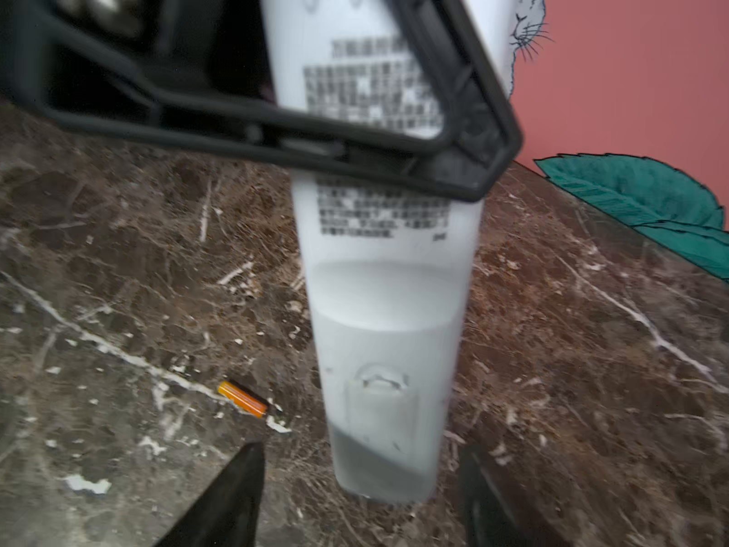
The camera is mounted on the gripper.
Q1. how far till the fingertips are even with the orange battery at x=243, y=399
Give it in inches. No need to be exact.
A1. 5 in

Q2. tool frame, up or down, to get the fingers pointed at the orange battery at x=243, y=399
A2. down

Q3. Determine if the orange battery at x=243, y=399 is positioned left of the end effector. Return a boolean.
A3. true

